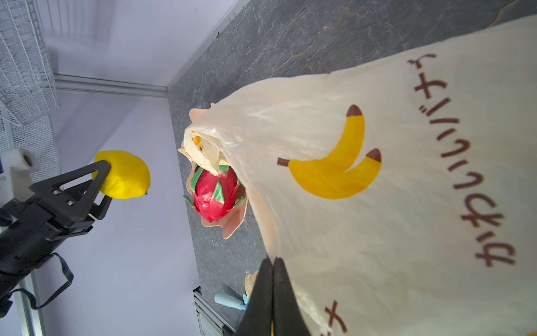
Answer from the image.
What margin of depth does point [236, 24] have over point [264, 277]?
~28.5 cm
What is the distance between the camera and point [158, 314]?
~64.9 cm
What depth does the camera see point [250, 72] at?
~35.2 cm
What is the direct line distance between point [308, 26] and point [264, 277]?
~29.1 cm
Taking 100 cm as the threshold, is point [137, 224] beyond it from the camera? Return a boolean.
false
